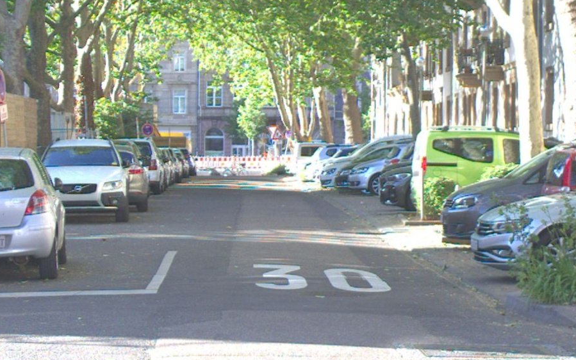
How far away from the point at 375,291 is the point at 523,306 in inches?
83.1

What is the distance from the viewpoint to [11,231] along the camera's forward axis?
24388 mm

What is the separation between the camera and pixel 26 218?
964 inches

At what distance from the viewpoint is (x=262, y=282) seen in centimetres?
2402

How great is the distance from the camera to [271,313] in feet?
65.3

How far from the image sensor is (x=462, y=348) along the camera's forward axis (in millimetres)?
17302

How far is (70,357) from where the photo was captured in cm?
1644

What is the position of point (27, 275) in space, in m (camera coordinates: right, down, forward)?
(-3.04, 1.11, 25.57)

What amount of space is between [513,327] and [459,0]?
146ft

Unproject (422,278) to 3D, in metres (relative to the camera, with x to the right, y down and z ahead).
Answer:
(1.60, 1.17, 26.17)

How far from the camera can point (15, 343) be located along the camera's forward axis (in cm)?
1743

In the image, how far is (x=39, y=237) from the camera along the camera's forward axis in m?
24.5

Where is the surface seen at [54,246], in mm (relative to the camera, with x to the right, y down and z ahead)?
(-2618, 748, 24509)

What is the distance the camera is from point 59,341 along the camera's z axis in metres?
17.5
